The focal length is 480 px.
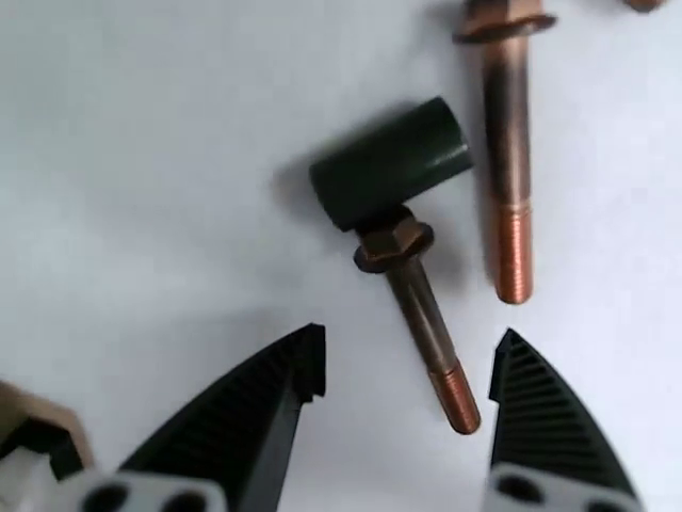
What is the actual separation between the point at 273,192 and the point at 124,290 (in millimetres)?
50

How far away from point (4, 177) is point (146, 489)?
0.299 ft

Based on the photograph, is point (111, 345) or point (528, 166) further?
point (111, 345)

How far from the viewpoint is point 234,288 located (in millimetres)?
134

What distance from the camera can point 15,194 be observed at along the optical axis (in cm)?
12.1

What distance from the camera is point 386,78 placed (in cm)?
11.4

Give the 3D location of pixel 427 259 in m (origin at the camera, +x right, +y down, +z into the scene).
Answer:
(0.024, 0.001, 0.134)

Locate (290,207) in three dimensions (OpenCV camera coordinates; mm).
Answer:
(-13, -12, 126)

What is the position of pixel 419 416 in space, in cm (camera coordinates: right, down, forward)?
(2.5, 5.2, 15.5)

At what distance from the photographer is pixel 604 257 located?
0.14 m

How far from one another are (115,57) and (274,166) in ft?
0.14

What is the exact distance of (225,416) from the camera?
0.09 metres

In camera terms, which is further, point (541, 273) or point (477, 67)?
point (541, 273)

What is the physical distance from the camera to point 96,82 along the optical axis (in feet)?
0.37

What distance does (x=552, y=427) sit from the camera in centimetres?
8.9

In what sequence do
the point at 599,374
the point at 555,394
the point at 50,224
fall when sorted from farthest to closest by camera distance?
the point at 599,374 > the point at 50,224 > the point at 555,394

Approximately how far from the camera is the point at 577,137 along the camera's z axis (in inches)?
4.80

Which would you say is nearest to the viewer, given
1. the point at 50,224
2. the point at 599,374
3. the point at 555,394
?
the point at 555,394

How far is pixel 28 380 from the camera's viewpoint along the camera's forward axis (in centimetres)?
14.3

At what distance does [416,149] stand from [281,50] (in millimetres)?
38

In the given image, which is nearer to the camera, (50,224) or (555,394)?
(555,394)

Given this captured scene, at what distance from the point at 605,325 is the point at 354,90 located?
0.333ft

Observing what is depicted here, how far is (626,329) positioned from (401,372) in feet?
0.23
